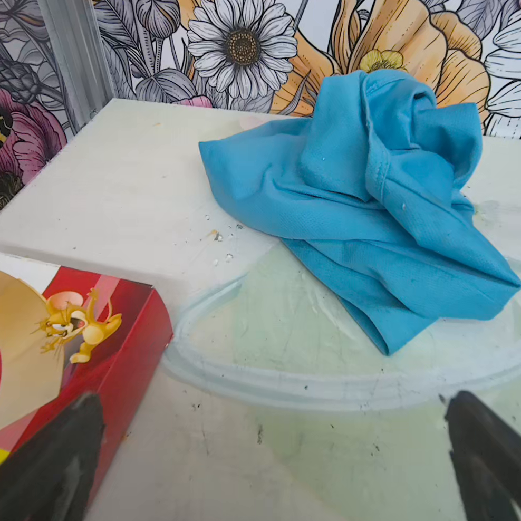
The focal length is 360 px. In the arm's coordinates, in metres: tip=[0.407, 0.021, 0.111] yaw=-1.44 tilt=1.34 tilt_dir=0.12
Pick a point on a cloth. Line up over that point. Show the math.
Cloth: pixel (347, 181)
Going straight down, the gripper lands at: (264, 520)
Error right in the image: about 0.054 m
Error up in the image: about 0.165 m
Image right, in the arm's axes = (cos(yaw), sin(yaw)) = (cos(-1.44), sin(-1.44)) = (0.130, -0.991)
Image up, in the arm's axes = (-sin(yaw), cos(yaw)) = (0.991, 0.130)
Move = error right * image right + error up * image up = 0.054 * (0.130, -0.991) + 0.165 * (0.991, 0.130) = (0.171, -0.032) m
New position = tip + move = (0.407, 0.021) + (0.171, -0.032) = (0.578, -0.011) m
Distance to move = sqrt(0.171^2 + (-0.032)^2) = 0.174 m
Lined up before moving (within 0.02 m)? 0.174 >= 0.02, so no
